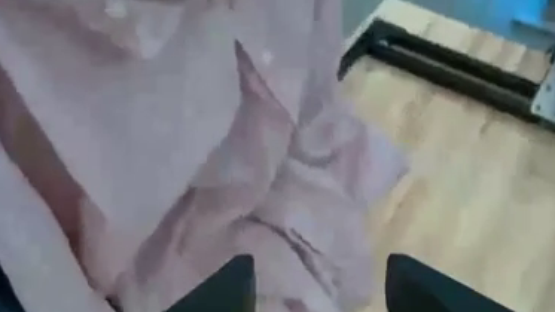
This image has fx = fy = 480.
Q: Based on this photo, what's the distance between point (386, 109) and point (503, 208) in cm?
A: 23.5 cm
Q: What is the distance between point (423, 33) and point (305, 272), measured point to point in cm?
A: 52.9 cm
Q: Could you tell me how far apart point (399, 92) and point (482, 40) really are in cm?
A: 21.9 cm
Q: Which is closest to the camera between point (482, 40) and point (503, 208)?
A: point (503, 208)
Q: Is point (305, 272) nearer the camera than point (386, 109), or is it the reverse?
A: point (305, 272)
